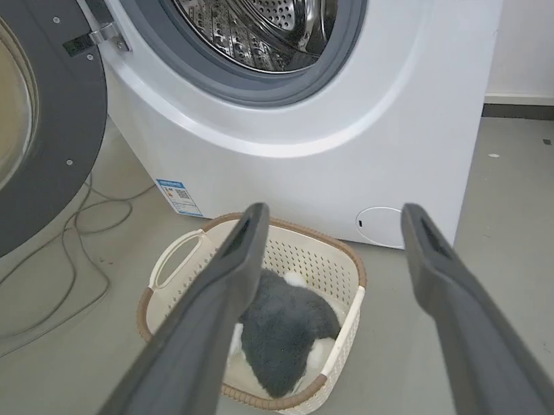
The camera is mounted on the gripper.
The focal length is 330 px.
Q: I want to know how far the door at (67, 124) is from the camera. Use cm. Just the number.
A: 50.2
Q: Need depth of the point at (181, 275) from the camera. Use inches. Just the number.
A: 21.9
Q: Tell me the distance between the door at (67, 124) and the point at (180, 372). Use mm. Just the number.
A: 536
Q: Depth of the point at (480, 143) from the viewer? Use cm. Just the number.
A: 76.4
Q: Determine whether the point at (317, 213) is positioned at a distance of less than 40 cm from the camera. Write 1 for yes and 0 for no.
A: 0
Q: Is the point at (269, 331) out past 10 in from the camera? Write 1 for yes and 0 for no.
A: 1
